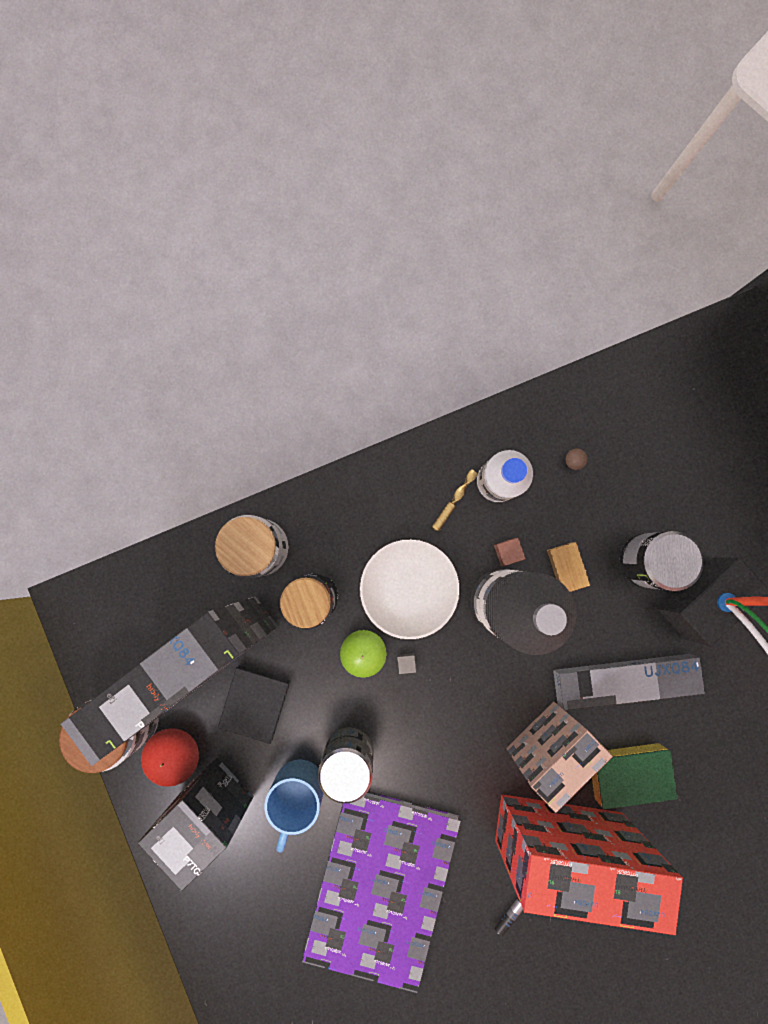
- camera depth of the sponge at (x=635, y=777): 102.7 cm
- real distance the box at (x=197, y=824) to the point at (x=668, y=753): 60.0 cm
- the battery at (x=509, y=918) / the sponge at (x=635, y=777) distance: 25.2 cm
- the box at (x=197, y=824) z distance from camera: 87.9 cm
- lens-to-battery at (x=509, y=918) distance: 104.3 cm
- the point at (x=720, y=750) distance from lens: 107.0 cm
